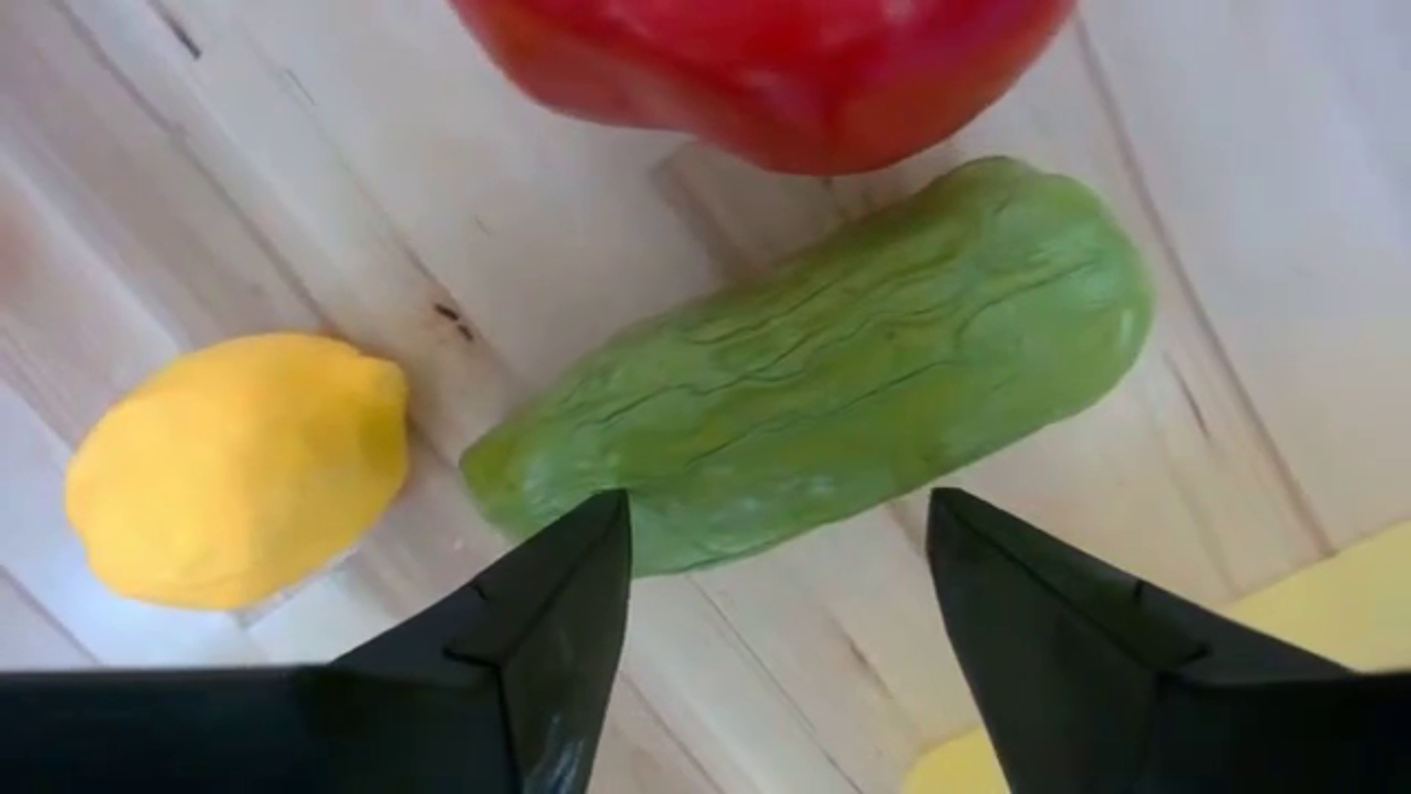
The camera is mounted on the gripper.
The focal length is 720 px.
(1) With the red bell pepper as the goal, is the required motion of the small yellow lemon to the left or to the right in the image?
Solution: Right
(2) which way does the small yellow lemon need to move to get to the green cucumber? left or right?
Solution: Right
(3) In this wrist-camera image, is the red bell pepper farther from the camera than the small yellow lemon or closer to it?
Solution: Closer
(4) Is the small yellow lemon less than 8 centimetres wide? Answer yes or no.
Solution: Yes
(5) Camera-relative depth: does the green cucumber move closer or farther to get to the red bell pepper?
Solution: Closer
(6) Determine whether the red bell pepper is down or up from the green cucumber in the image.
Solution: Up
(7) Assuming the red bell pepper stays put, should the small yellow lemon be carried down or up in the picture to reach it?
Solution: Up
